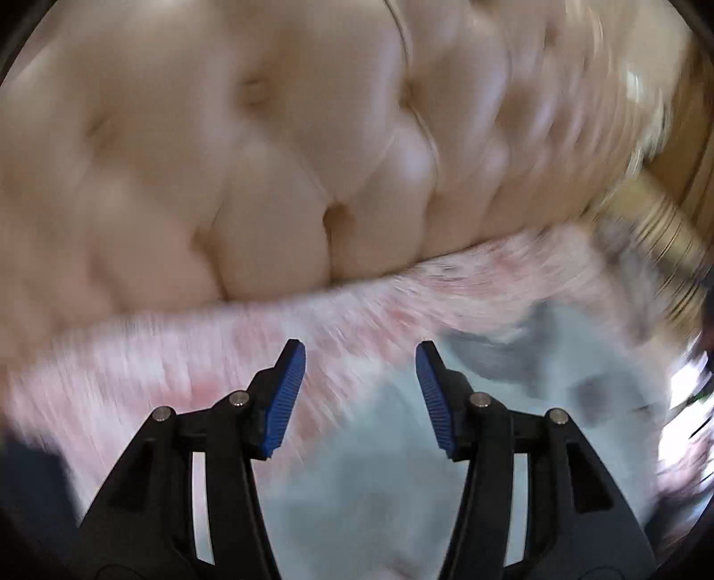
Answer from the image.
What is the true 3D distance from the pale-blue garment at pixel column 357, row 469 to the surface at column 518, row 255?
The surface at column 518, row 255 lies at a distance from the pale-blue garment at pixel column 357, row 469 of about 45.9 centimeters.

What is the true 3D distance from the surface at column 405, row 70 to the surface at column 316, row 318?
The surface at column 316, row 318 lies at a distance from the surface at column 405, row 70 of about 28.5 centimeters.

What is the true 3D distance from the surface at column 188, row 125 to the surface at column 478, row 404?
The surface at column 478, row 404 lies at a distance from the surface at column 188, row 125 of about 23.0 centimeters.

What is the true 3D distance from the surface at column 213, row 294 to the surface at column 217, row 288?
The surface at column 217, row 288 lies at a distance from the surface at column 213, row 294 of about 0.9 centimeters.

Tell me how far into the scene the surface at column 316, row 318 sits, measured from the camera.
Relative to the camera, the surface at column 316, row 318 sits at a depth of 32.6 centimeters.

Estimate the distance between the camera and the surface at column 213, row 294.
From where the picture was taken, the surface at column 213, row 294 is about 27.6 centimeters away.

How far is the pale-blue garment at pixel column 357, row 469 from me, looking through this camera?
From the lens, the pale-blue garment at pixel column 357, row 469 is about 20.6 centimeters away.

The surface at column 188, row 125 is how far from the camera?
The surface at column 188, row 125 appears at a camera distance of 14.6 centimeters.

